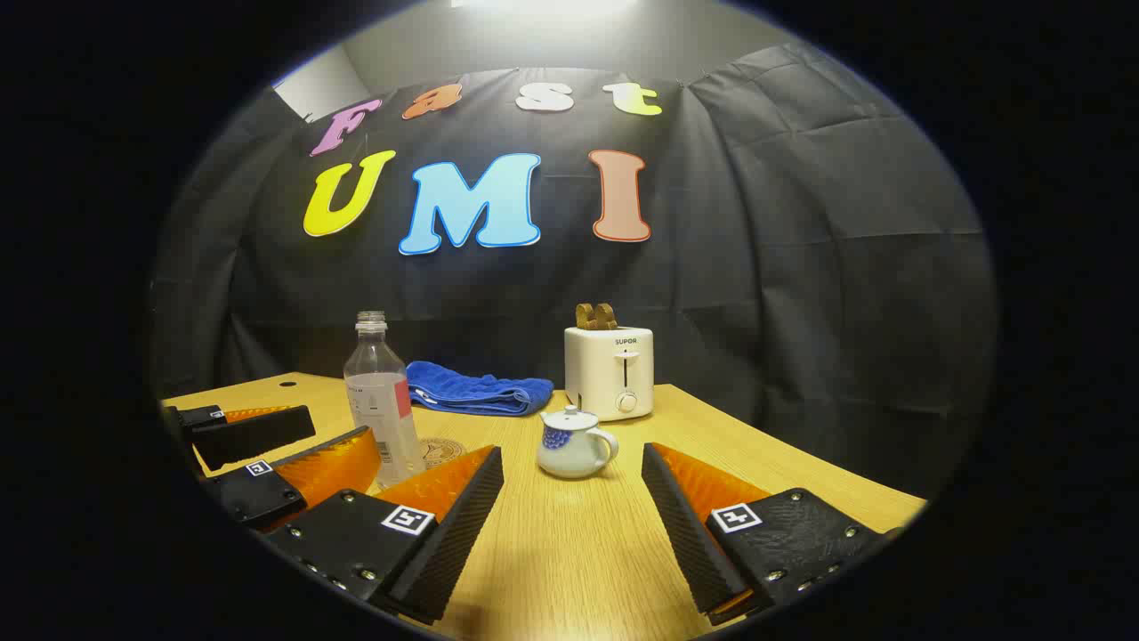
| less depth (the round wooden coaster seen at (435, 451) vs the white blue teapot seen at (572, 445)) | white blue teapot |
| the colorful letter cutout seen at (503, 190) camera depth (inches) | 24 |
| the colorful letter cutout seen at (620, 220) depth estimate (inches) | 27 |
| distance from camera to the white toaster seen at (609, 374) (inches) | 17 |
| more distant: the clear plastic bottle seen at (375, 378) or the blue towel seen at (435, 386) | blue towel |
